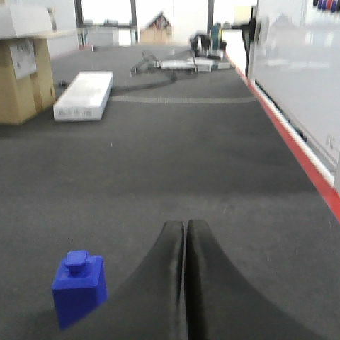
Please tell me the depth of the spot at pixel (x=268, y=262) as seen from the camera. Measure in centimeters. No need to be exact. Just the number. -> 47
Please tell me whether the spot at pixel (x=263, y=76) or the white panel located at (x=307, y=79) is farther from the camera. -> spot at pixel (x=263, y=76)
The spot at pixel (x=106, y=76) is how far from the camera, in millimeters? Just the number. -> 1457
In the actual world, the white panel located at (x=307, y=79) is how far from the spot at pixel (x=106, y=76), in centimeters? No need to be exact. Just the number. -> 86
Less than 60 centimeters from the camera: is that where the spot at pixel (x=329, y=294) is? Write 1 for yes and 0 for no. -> 1
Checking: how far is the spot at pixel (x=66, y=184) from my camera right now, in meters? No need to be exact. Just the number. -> 0.69
